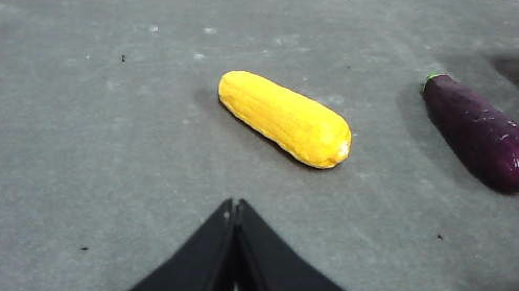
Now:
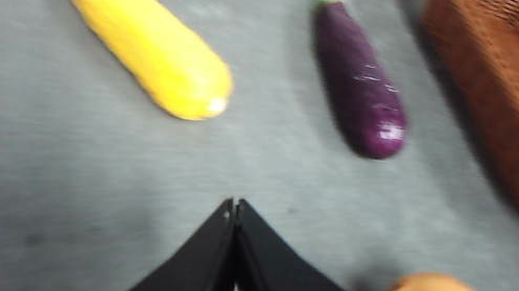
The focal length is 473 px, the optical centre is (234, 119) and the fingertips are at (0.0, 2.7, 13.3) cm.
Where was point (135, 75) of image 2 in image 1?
[275, 141]
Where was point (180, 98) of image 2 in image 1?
[312, 145]
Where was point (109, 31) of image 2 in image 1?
[251, 114]
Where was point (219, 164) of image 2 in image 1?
[360, 202]
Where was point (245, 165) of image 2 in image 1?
[385, 202]
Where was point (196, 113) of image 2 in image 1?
[328, 157]
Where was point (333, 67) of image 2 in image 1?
[451, 121]
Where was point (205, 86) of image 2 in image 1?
[330, 129]
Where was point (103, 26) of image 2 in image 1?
[246, 111]
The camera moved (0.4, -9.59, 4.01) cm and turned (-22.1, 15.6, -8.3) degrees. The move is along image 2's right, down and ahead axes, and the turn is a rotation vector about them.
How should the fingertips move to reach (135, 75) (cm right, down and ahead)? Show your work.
In image 1: (275, 141)
Lens distortion: small
Without the rotation = (275, 141) rotated by (22.1, -15.6, 8.3) degrees = (153, -53)
Shift in y = -53 - 75 = -128 px
Pixels from centre = -53 - 119 = -172 px
Depth = (focal length * move down - pixels from centre * move ahead) / shift = (473 * (-9.59) - (-172) * 4.01) / (-128) = (-4536.07 - (-689.72)) / (-128) = -3846.35 / (-128) = 30.0 cm
Right of the camera = (x - centre x) * depth / focal length = (135 - 234) * 30.0 / 473 = -6.3 cm
Down from the camera = (y - centre y) * depth / focal length = (75 - 119) * 30.0 / 473 = -2.8 cm
From the fingertips = (right, down, depth) - fingertips = (-6.3, -2.8, 30.0) - (0.0, 2.7, 13.3) = (-6.3, -5.5, 16.7) cm
Would the fingertips close on that exact spot? no
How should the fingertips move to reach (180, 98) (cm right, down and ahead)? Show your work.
In image 1: (312, 145)
Lens distortion: small
Without the rotation = (312, 145) rotated by (22.1, -15.6, 8.3) degrees = (191, -41)
Shift in y = -41 - 98 = -139 px
Pixels from centre = -41 - 119 = -160 px
Depth = (focal length * move down - pixels from centre * move ahead) / shift = (473 * (-9.59) - (-160) * 4.01) / (-139) = (-4536.07 - (-641.6)) / (-139) = -3894.47 / (-139) = 28.0 cm
Right of the camera = (x - centre x) * depth / focal length = (180 - 234) * 28.0 / 473 = -3.2 cm
Down from the camera = (y - centre y) * depth / focal length = (98 - 119) * 28.0 / 473 = -1.2 cm
From the fingertips = (right, down, depth) - fingertips = (-3.2, -1.2, 28.0) - (0.0, 2.7, 13.3) = (-3.2, -3.9, 14.7) cm
Would the fingertips close on that exact spot? no
